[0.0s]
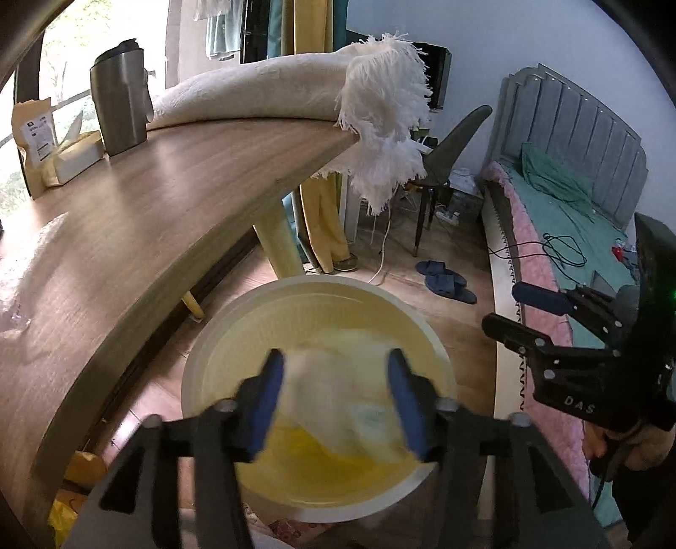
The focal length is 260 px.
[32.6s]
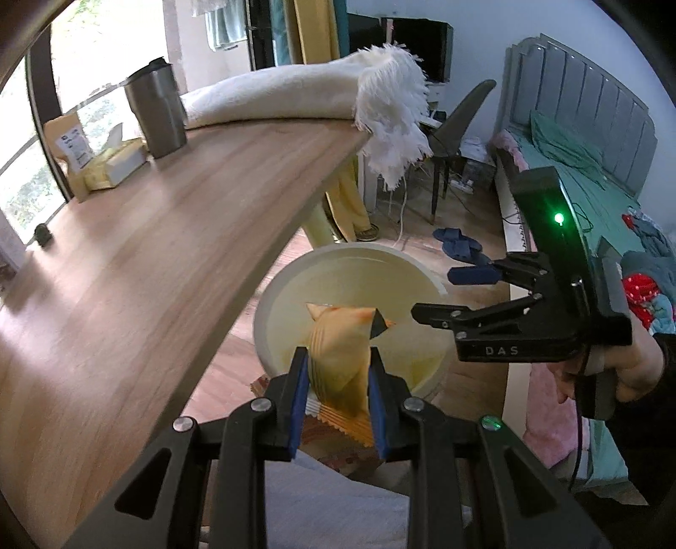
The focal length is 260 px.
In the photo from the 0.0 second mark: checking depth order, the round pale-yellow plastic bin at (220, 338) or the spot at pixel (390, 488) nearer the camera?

The spot at pixel (390, 488)

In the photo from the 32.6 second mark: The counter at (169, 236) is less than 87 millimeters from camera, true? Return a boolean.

False

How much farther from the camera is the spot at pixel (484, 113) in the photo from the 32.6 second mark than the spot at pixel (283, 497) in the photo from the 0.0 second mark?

1220 millimeters

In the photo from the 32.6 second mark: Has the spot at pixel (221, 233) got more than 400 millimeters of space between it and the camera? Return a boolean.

False

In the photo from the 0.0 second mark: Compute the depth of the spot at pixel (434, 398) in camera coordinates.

About 80 millimeters

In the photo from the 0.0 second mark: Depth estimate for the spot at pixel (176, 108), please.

About 275 millimeters

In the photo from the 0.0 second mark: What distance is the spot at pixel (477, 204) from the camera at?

About 1545 millimeters

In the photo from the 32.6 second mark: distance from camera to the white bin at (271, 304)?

About 316 millimeters

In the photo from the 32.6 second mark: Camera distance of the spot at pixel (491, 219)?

About 1343 millimeters

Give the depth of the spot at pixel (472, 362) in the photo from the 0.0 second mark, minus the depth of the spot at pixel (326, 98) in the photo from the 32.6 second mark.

573 millimeters

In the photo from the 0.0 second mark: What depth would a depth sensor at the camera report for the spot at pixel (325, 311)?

About 289 millimeters

